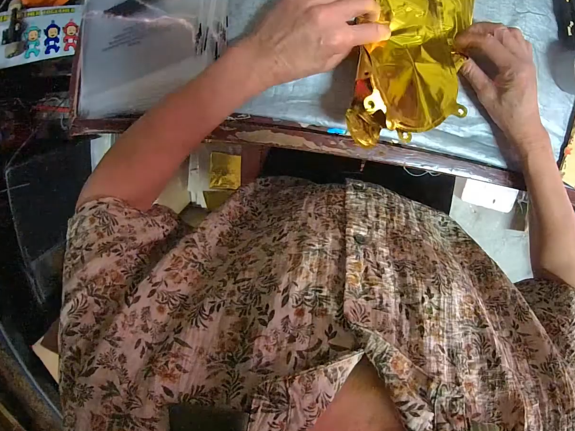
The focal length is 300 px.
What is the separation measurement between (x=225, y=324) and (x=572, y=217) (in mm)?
381

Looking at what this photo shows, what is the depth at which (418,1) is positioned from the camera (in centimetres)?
24.3

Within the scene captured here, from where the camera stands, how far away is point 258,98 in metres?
0.307

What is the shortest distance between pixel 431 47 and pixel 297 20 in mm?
159

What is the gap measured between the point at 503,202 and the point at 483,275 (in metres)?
0.817

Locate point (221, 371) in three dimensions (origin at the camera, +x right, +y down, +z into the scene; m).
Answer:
(-0.046, 0.099, 0.168)

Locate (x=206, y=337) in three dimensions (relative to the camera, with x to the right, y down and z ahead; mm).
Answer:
(-58, 82, 184)

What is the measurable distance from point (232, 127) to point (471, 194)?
2.825ft

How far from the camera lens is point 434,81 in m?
0.257

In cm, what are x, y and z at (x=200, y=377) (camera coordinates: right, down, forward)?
(-6.0, 10.2, 16.4)

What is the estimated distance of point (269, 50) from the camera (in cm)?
24.0

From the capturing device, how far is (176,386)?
0.154 meters

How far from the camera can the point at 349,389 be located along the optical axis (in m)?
0.163

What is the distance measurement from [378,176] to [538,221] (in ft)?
0.967

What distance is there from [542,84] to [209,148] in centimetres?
92.4

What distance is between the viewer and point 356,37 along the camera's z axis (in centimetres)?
22.4

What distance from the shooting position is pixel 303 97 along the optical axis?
0.303m

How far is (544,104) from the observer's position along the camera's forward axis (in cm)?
25.4
